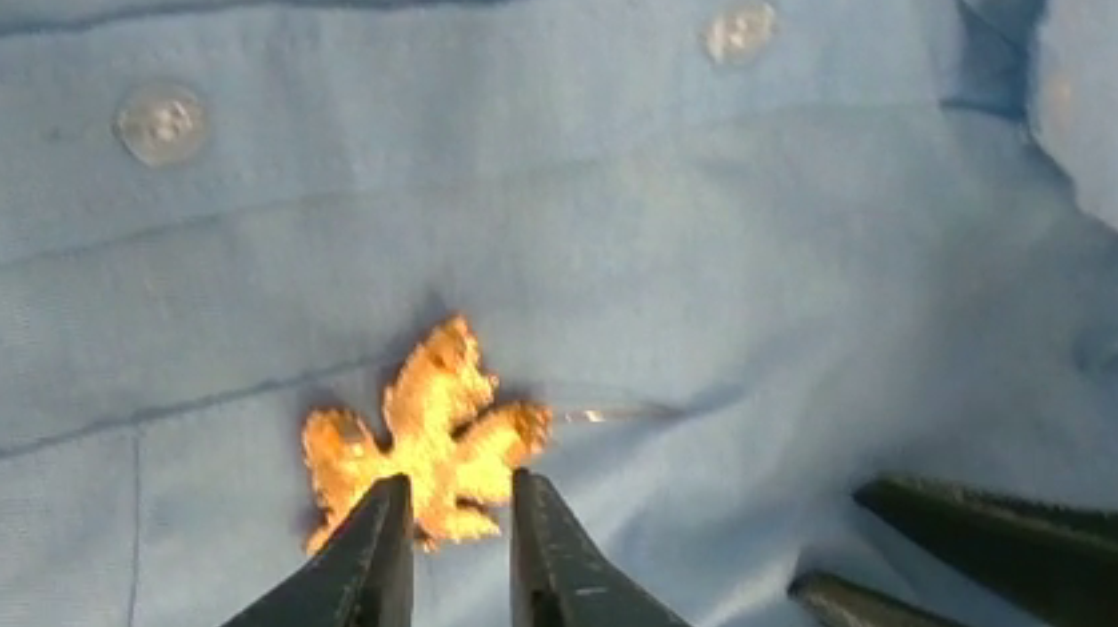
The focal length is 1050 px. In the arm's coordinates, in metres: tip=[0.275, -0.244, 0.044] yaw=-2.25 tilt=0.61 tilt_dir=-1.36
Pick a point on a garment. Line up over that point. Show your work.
Garment: at (86, 86)
Where the gripper would land: (393, 424)
Error right in the picture ≈ -0.040 m
Error up in the picture ≈ 0.058 m
Picture right, in the arm's axes = (cos(yaw), sin(yaw)) = (cos(-2.25), sin(-2.25)) = (-0.628, -0.778)
Picture up, in the arm's axes = (-sin(yaw), cos(yaw)) = (0.778, -0.628)
Move = error right × picture right + error up × picture up = -0.040 × (-0.628, -0.778) + 0.058 × (0.778, -0.628) = (0.070, -0.005) m
New position = tip + move = (0.275, -0.244) + (0.070, -0.005) = (0.345, -0.249) m
Length of the move = √(0.070² + (-0.005)²) = 0.070 m
Already lined up (within 0.02 m)? 0.070 ≥ 0.02, so no
